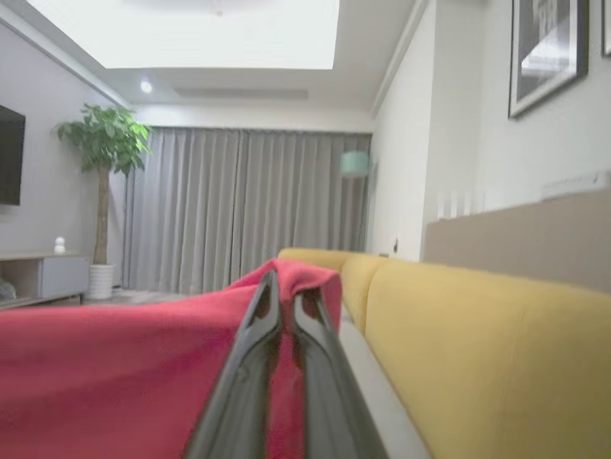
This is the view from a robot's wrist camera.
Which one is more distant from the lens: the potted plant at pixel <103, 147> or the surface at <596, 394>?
I'd go with the potted plant at pixel <103, 147>.
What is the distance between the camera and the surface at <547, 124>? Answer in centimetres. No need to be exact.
That's 131cm.
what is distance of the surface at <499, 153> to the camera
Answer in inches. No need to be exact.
I'd estimate 64in.
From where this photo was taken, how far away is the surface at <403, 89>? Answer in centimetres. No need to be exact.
The depth is 253cm.
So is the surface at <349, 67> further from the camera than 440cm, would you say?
No.
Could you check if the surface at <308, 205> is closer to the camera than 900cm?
Yes.
